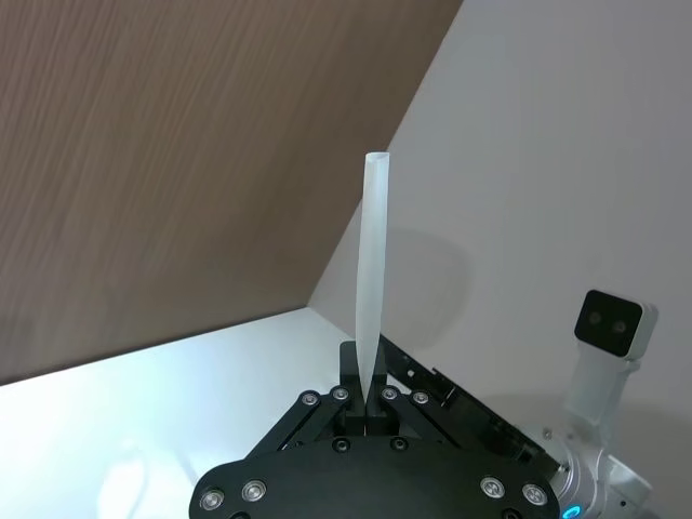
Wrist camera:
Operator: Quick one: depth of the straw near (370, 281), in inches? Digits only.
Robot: 6.5
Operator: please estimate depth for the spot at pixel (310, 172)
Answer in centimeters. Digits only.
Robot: 61.8
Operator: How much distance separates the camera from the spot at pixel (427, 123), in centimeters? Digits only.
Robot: 74.8
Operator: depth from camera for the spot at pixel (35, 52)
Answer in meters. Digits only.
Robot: 0.268
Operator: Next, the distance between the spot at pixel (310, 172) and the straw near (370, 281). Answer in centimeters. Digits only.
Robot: 47.6
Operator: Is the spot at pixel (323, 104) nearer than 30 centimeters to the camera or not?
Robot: No.
